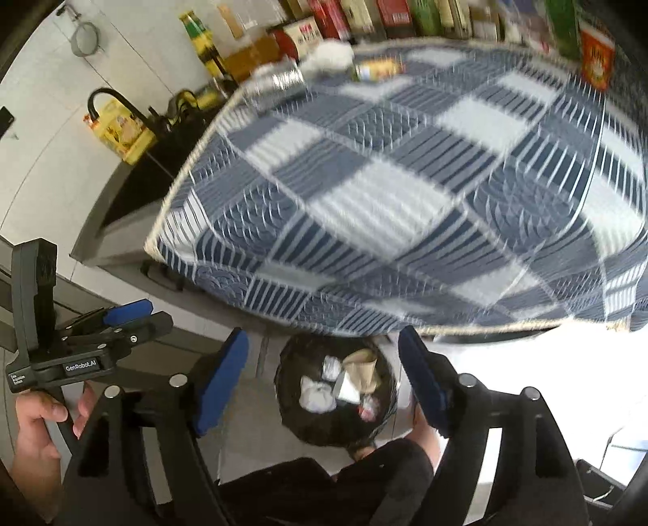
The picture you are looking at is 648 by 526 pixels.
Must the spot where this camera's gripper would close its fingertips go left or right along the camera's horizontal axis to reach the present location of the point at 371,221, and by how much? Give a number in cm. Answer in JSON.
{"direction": "right", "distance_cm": 3.3}

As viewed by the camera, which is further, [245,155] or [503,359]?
[503,359]

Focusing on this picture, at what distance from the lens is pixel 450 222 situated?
14.4 cm

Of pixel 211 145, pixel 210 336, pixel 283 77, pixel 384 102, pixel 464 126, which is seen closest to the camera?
pixel 464 126

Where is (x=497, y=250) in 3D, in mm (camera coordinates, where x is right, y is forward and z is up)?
(124, 143, 13)

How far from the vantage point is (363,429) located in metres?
0.410

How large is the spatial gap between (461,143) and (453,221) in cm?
8.1

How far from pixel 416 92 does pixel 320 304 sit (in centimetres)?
29.6

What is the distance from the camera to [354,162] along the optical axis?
0.624 feet

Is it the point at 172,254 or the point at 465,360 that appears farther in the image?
the point at 465,360

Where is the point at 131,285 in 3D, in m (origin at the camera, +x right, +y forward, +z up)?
(-0.626, 0.648, -0.057)

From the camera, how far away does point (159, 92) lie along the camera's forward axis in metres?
0.506

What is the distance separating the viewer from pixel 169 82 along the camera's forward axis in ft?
1.575

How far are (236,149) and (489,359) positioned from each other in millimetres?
1003

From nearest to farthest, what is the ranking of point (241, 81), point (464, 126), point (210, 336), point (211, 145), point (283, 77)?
point (464, 126) < point (283, 77) < point (211, 145) < point (241, 81) < point (210, 336)

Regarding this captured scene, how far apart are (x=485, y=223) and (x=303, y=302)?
0.815 ft

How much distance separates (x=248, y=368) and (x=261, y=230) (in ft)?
3.528

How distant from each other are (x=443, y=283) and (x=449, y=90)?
217 millimetres

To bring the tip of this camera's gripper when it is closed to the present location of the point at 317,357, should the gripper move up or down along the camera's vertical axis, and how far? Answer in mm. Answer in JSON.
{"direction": "down", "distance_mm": 166}

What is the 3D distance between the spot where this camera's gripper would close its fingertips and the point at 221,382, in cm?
5.9

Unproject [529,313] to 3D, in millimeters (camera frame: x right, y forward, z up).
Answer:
(282, 246, -61)

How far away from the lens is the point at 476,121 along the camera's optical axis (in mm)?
167

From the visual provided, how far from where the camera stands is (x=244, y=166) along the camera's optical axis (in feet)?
0.823

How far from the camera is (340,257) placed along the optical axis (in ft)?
0.649

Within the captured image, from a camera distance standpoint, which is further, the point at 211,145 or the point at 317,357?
the point at 317,357

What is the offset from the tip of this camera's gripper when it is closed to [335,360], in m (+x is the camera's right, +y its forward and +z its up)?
(0.031, 0.400, -0.169)

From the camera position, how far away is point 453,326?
35.1 centimetres
